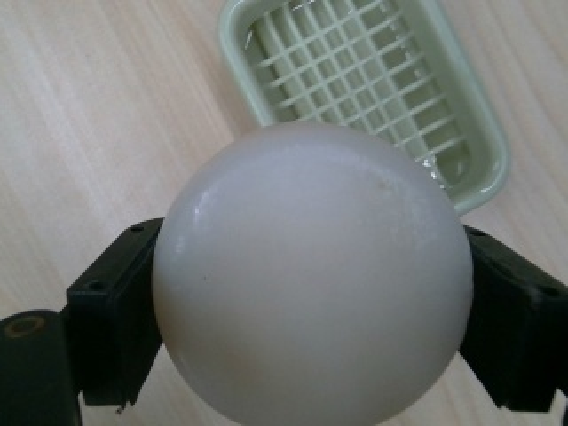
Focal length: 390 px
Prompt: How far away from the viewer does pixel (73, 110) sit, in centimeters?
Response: About 18 centimeters.

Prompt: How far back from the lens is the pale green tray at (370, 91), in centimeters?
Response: About 17 centimeters.

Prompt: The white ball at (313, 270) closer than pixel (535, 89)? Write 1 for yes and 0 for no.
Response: 1

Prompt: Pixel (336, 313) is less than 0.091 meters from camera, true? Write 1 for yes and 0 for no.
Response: 1

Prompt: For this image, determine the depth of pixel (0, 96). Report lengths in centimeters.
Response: About 18 centimeters.

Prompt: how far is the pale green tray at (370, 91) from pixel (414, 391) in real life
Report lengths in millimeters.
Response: About 127 millimeters.

